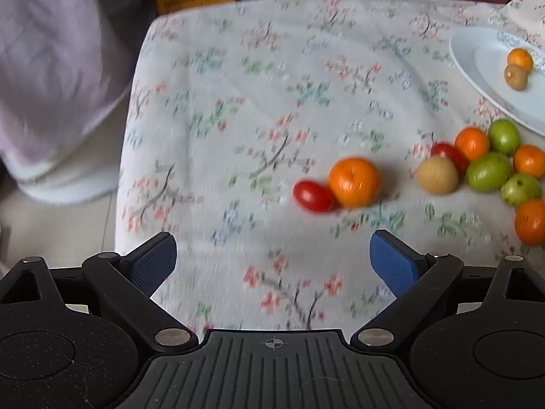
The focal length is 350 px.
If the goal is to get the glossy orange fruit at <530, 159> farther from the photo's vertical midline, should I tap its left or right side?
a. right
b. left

b.

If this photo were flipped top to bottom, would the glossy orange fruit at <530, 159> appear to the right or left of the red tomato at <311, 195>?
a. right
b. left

a.

